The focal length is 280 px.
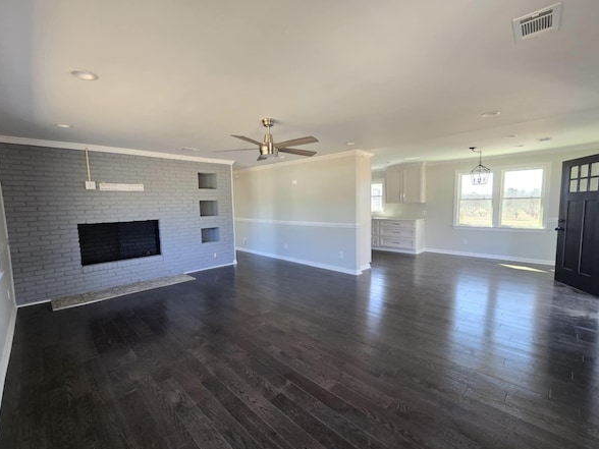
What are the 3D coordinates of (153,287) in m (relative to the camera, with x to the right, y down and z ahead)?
(-2.56, 1.11, 4.95)

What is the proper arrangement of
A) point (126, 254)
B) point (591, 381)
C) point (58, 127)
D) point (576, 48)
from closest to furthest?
point (576, 48) → point (591, 381) → point (58, 127) → point (126, 254)

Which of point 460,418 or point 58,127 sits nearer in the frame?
point 460,418

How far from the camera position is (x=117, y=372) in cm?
253

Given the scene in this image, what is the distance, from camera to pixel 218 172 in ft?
21.1

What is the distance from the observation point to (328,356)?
2.68 metres

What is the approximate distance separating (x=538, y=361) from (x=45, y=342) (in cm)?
499

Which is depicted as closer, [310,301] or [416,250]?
[310,301]

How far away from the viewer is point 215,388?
227 cm

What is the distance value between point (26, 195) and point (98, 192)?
87 cm

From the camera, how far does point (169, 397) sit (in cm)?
218

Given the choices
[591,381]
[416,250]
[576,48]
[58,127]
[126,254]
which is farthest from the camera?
[416,250]

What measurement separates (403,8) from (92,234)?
5.59 metres

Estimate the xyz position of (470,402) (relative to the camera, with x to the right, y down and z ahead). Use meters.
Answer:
(1.26, 1.32, 2.01)

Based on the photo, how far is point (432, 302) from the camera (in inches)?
157

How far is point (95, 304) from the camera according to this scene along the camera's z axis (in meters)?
4.21

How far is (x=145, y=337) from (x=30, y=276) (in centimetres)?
258

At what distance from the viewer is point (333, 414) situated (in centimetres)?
195

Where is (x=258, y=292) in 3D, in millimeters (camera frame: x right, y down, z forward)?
(-677, 1134, 4631)

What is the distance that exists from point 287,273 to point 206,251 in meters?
1.94

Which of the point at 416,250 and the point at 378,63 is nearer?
the point at 378,63

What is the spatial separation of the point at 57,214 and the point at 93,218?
0.46 m

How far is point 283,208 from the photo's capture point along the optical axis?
7060mm
